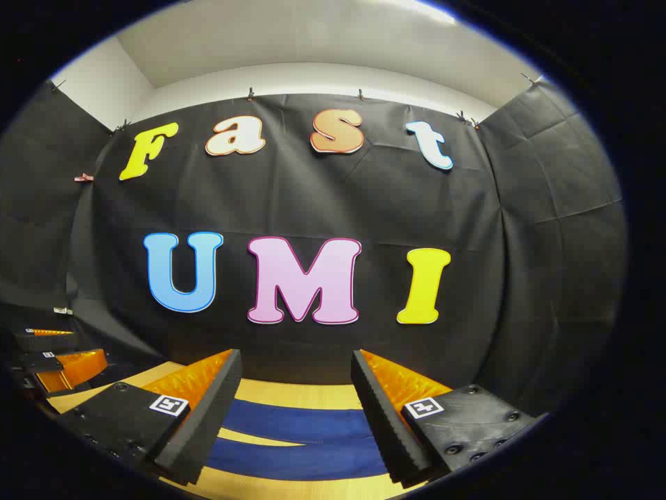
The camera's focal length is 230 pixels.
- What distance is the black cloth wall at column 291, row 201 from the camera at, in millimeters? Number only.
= 685
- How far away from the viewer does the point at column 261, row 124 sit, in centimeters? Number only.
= 73.0
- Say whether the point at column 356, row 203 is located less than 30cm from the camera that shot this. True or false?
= false
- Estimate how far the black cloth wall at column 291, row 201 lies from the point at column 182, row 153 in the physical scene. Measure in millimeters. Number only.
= 520
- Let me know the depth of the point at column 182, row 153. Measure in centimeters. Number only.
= 65.1
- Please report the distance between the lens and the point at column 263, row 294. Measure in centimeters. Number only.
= 63.5
